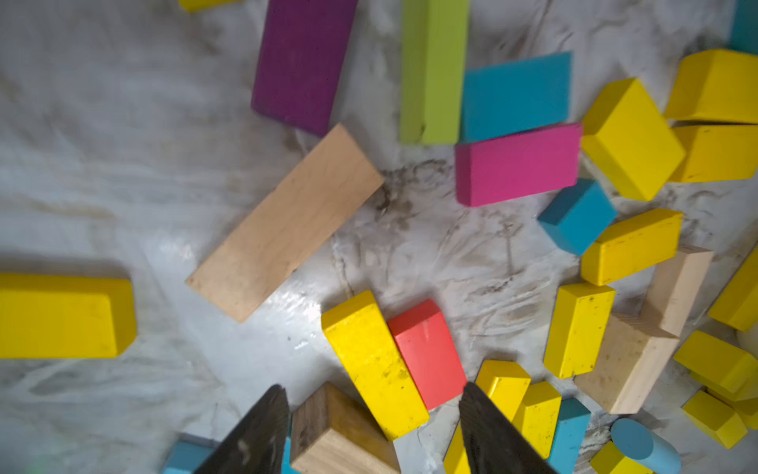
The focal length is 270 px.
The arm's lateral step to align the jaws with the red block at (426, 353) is 2.9 centimeters right.
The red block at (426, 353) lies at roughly 15.0 centimeters from the camera.
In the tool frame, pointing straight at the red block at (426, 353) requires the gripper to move down.
